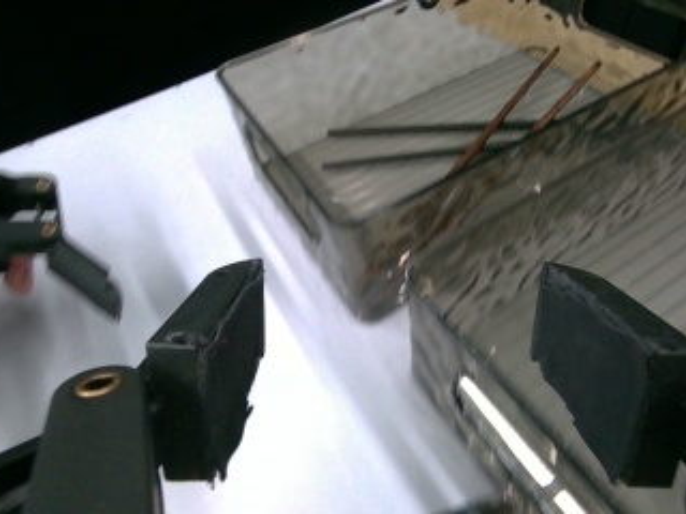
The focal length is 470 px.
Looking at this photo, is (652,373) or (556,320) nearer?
(652,373)

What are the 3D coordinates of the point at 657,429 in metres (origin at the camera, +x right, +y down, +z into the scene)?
(0.046, 0.025, 0.067)

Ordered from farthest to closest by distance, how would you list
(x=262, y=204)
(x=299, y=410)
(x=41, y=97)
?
(x=41, y=97) > (x=262, y=204) > (x=299, y=410)

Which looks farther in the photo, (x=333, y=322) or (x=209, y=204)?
(x=209, y=204)

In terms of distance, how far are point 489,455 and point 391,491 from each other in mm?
45

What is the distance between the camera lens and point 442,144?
1.026 ft

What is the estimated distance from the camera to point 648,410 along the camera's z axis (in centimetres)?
6.6

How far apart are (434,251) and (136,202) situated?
0.783 feet

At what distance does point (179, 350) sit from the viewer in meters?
0.066

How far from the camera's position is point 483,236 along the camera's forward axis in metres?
0.178

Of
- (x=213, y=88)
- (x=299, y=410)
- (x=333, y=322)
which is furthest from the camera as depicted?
(x=213, y=88)

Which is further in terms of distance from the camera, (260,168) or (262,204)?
(262,204)

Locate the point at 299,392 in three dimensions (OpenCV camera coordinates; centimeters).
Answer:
(-2.1, 6.4, 22.1)

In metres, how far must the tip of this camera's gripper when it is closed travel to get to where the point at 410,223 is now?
0.083

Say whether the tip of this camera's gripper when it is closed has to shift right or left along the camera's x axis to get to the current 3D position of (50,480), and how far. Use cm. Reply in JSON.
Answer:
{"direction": "left", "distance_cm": 4.3}

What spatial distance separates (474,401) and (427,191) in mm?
80

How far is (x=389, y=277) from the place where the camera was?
21.3cm

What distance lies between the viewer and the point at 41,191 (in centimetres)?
21.3

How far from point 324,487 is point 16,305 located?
0.218 meters

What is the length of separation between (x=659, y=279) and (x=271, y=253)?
20.8cm

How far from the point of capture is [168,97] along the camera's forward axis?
400 mm

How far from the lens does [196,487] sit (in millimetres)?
201

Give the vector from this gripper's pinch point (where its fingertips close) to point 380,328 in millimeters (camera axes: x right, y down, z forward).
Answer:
(8, 30, 123)

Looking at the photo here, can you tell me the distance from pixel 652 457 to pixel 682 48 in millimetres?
309

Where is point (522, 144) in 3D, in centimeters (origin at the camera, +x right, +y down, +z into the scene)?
(7.6, -4.8, 19.5)

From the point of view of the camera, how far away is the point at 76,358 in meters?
0.251

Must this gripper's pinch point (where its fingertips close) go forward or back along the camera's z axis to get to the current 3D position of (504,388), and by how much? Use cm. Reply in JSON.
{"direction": "forward", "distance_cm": 1.9}
